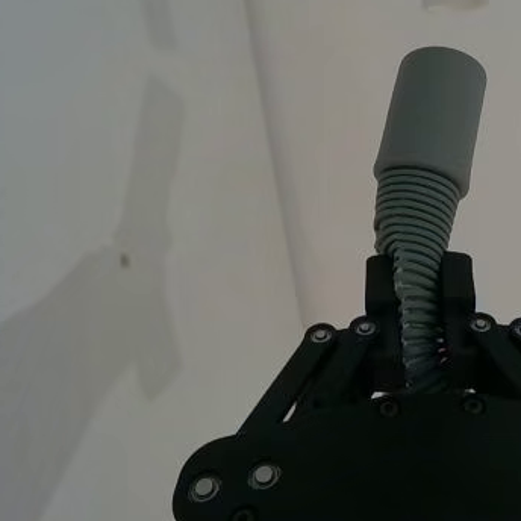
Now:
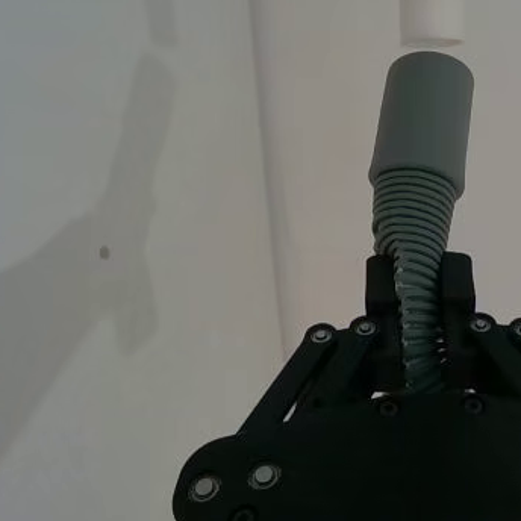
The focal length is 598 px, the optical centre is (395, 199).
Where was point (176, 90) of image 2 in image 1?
[183, 104]
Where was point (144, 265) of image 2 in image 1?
[166, 288]
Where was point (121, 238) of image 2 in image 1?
[141, 261]
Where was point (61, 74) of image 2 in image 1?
[67, 94]
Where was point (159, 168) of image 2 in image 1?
[173, 186]
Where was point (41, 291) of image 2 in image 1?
[64, 322]
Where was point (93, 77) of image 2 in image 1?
[99, 95]
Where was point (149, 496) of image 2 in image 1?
hidden
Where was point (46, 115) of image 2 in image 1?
[55, 137]
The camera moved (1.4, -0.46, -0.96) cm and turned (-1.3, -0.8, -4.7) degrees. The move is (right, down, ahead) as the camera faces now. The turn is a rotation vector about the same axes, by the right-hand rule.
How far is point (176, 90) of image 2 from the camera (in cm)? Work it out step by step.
Match in image 1: (183, 104)
Lens distortion: small
Corrected for the turn = (183, 104) rotated by (1.3, 0.8, 4.7) degrees = (201, 74)
Disparity in x = 201 - 176 = 25 px
Pixels from centre = 201 - 395 = -194 px
Depth = (focal length × move right - pixels from centre × move ahead) / disparity = (598 × 1.4 - (-194) × (-0.96)) / 25 = (837.2 - 186.24) / 25 = 650.96 / 25 = 26.0 cm
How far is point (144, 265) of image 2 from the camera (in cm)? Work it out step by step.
Match in image 1: (166, 288)
Lens distortion: small
Corrected for the turn = (166, 288) rotated by (1.3, 0.8, 4.7) degrees = (170, 255)
Disparity in x = 170 - 144 = 26 px
Pixels from centre = 170 - 395 = -225 px
Depth = (focal length × move right - pixels from centre × move ahead) / disparity = (598 × 1.4 - (-225) × (-0.96)) / 26 = (837.2 - 216) / 26 = 621.2 / 26 = 23.9 cm
